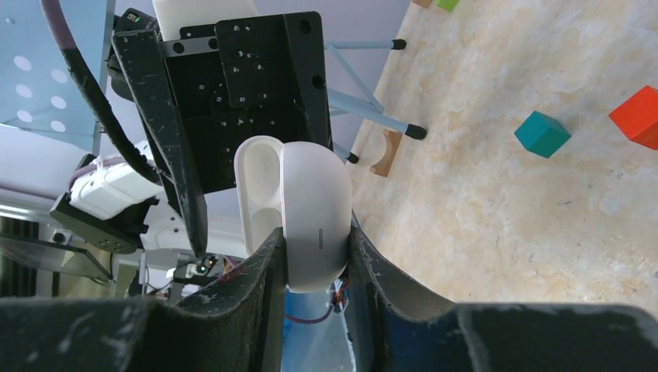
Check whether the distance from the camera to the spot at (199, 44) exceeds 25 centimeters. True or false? False.
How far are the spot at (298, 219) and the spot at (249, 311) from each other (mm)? About 56 millimeters, straight-line.
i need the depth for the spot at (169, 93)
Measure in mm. 173 millimeters.
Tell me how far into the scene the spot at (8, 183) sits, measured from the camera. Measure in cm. Depth: 73.8 centimeters.
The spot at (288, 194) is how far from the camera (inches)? The depth is 4.6 inches.
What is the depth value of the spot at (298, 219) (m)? Roughly 0.119 meters from the viewpoint.
